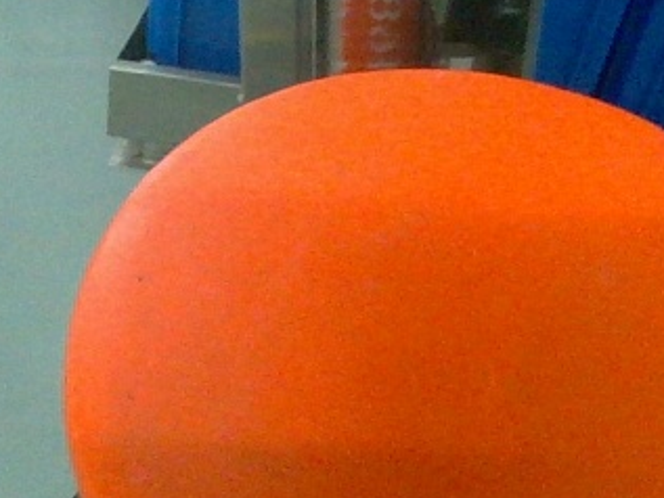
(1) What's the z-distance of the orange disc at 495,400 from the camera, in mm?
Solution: 66 mm
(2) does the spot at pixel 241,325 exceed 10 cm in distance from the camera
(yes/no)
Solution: No
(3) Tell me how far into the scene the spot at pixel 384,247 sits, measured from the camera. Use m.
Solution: 0.074 m
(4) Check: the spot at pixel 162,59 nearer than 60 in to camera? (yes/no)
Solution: Yes
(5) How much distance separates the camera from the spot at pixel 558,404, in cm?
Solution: 6.7 cm
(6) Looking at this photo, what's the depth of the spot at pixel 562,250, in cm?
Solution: 7.3 cm
